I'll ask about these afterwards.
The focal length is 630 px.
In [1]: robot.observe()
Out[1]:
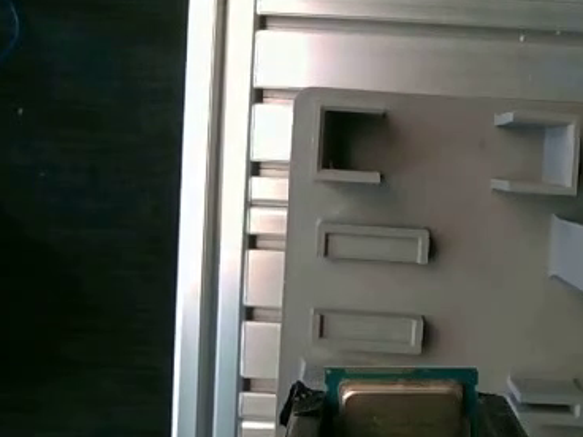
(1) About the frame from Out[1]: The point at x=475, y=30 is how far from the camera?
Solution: about 0.325m
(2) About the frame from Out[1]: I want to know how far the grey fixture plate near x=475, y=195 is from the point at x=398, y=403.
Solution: about 0.203m
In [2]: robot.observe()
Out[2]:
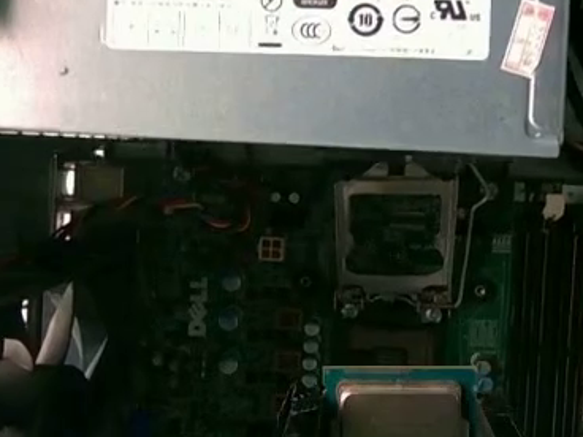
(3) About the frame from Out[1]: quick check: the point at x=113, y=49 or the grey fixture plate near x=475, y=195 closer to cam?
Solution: the grey fixture plate near x=475, y=195
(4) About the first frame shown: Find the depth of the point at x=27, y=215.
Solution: about 1.272m
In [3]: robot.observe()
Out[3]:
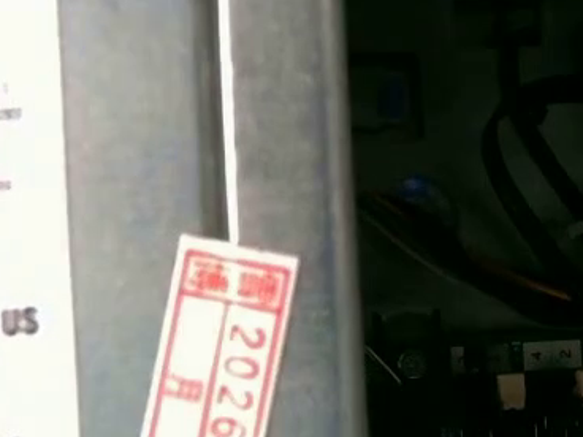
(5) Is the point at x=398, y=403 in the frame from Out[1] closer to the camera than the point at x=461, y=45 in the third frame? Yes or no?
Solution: yes
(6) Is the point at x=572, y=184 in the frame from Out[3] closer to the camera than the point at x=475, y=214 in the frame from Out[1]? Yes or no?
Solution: yes
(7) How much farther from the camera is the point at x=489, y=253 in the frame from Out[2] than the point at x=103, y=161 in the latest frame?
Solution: 0.228m
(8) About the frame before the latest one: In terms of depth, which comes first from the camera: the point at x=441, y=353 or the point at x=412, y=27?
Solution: the point at x=412, y=27
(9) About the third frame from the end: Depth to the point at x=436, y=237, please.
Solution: about 0.332m
